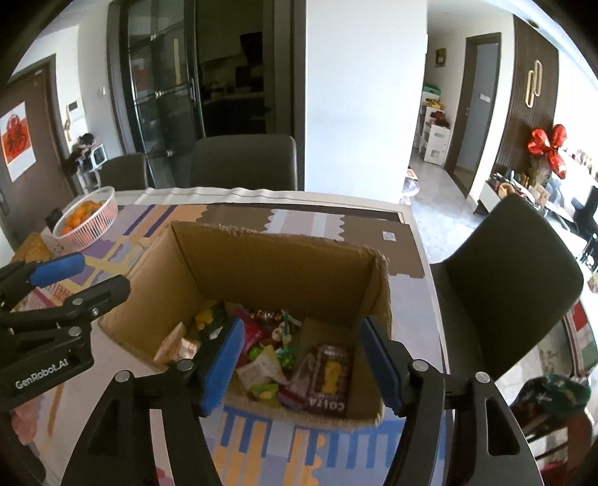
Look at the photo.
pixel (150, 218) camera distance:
0.504 meters
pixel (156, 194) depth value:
0.596 meters
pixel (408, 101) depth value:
0.885 meters
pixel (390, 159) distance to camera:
1.145 meters
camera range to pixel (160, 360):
0.214 meters
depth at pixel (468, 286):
0.552 meters
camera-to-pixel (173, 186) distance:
1.692 meters
